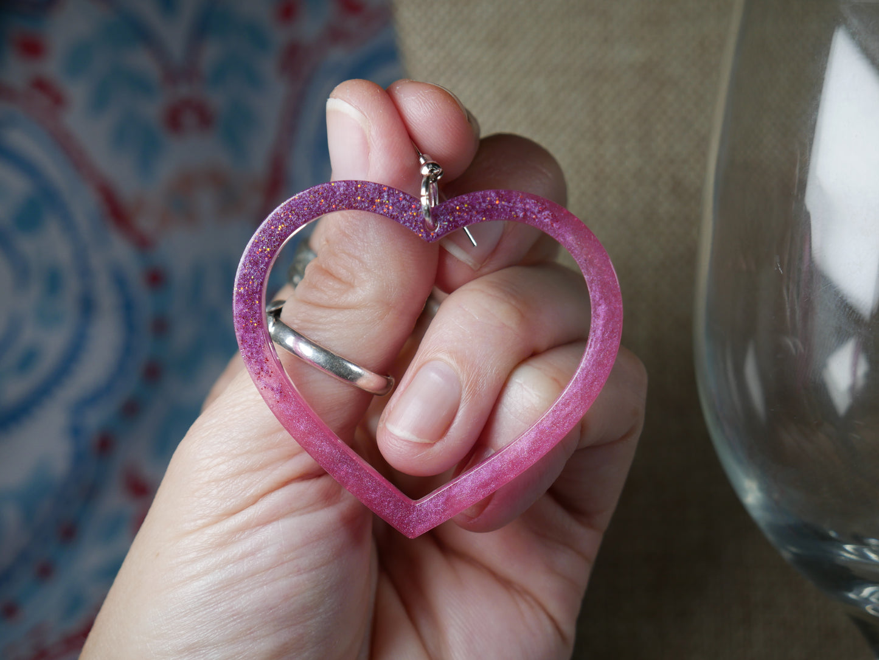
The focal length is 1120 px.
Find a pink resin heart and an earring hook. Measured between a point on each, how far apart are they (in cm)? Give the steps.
Pink resin heart: at (444, 223), depth ~ 15.8 cm
Earring hook: at (432, 191), depth ~ 15.8 cm
Offset in the image plane ~ 0.5 cm
Depth offset = 15.8 - 15.8 = 0.0 cm
Straight-line distance = sqrt(offset in the image plane**2 + depth offset**2) = sqrt(0.5**2 + 0.0**2) = 0.5 cm
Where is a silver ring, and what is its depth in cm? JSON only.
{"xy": [323, 355], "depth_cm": 16.1}
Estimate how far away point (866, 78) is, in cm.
15.0
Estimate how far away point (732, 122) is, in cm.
16.9
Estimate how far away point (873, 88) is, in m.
0.149
